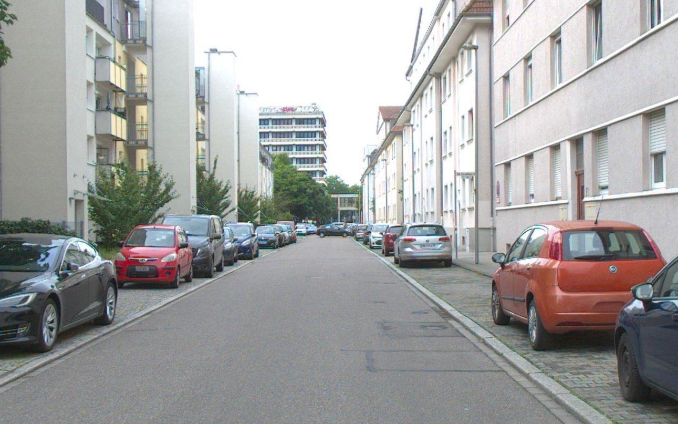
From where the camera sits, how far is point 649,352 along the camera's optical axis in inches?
267

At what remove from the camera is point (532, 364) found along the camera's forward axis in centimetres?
914

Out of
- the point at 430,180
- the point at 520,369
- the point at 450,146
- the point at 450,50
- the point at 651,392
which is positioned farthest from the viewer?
the point at 430,180

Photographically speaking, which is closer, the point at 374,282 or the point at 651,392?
the point at 651,392

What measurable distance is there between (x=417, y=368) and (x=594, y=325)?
2140mm

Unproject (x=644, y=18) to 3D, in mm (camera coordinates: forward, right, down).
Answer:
(17140, 6191, -3745)

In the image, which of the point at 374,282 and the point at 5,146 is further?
the point at 5,146

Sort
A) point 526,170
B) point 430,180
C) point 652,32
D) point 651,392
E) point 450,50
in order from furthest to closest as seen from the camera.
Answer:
point 430,180 → point 450,50 → point 526,170 → point 652,32 → point 651,392

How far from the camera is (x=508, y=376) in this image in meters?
8.63

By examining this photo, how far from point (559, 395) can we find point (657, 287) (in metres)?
1.50

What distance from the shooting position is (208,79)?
7653 centimetres

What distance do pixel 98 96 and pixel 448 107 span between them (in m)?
20.1

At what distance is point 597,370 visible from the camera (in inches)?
336

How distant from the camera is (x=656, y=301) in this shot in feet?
21.8

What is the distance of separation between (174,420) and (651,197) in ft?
40.9

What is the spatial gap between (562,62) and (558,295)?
1451 centimetres

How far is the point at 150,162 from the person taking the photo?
5229 cm

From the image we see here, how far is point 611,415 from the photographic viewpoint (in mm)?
6664

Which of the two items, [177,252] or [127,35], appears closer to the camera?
[177,252]

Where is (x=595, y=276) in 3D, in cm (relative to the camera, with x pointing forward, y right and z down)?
(964, 294, 70)

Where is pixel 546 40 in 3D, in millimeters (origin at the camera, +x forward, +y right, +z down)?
(24580, 6048, -4748)

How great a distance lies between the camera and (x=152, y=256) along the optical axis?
21181mm

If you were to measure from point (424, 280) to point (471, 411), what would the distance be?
1516cm
